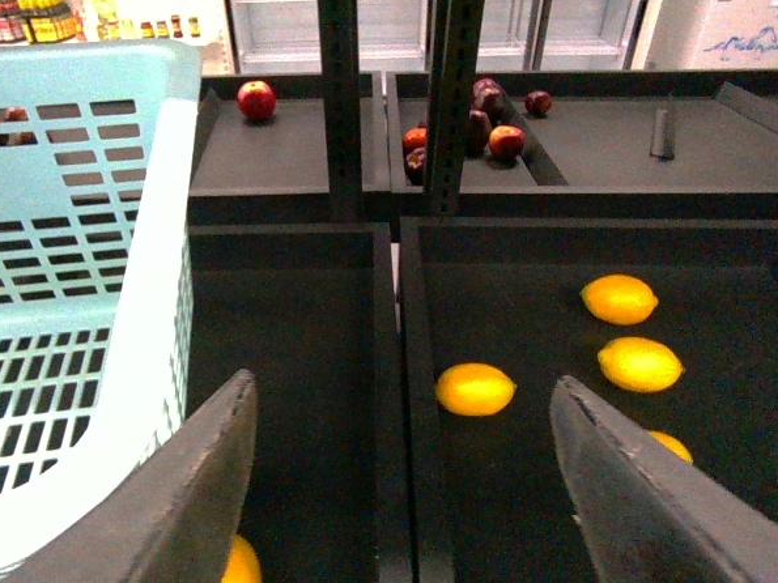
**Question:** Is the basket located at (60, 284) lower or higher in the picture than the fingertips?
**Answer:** higher

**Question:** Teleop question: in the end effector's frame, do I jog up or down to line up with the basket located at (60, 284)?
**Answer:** down

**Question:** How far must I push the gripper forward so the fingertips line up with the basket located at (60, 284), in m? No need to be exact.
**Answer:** 0.25

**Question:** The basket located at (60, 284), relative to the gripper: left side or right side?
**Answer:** left

